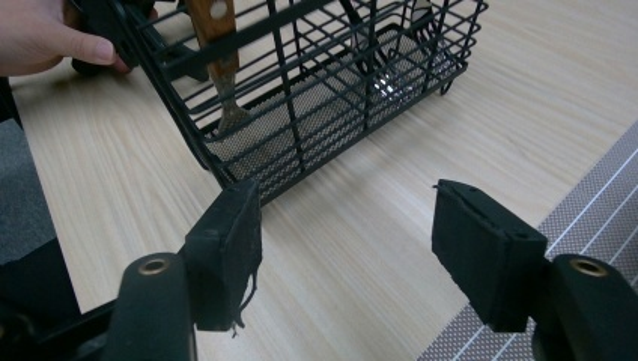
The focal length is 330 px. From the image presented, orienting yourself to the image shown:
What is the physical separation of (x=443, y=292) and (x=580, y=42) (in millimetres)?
272

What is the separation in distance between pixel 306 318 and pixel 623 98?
11.38 inches

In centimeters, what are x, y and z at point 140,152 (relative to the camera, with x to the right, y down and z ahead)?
(-14.5, -2.2, 26.6)

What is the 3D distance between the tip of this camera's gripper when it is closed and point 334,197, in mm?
113

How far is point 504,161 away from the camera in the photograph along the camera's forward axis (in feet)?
0.754

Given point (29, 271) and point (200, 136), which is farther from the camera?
point (29, 271)

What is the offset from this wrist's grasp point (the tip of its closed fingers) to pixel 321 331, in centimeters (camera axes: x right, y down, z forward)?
(-0.7, 7.7, 6.7)

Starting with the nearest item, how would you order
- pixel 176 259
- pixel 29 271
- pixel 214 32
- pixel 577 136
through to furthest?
pixel 176 259 → pixel 214 32 → pixel 577 136 → pixel 29 271

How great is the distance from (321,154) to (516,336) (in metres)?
0.150

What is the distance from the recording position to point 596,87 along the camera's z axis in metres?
0.261

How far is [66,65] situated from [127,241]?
0.249 metres

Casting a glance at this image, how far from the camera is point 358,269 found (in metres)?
0.196

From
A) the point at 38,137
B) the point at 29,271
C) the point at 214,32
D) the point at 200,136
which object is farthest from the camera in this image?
the point at 29,271

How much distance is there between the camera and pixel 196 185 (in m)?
0.241

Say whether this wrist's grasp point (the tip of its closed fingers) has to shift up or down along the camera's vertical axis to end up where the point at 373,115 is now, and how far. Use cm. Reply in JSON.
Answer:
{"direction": "up", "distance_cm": 5.1}

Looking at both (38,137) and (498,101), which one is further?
(38,137)

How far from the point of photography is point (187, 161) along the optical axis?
256 mm

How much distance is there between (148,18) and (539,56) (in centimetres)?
36.8

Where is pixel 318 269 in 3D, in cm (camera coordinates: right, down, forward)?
(0.0, 5.5, 19.8)

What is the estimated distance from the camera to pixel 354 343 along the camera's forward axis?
17.4 cm

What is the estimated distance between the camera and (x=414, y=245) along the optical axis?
201 mm

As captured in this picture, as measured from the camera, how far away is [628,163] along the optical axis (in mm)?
219

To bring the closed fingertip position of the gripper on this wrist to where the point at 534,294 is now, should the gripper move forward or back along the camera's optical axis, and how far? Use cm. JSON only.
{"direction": "back", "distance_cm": 4.2}

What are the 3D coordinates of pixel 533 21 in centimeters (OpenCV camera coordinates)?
(20.9, -15.4, 31.6)

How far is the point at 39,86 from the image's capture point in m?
0.329

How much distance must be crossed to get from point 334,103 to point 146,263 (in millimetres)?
231

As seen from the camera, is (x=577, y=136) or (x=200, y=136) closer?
(x=200, y=136)
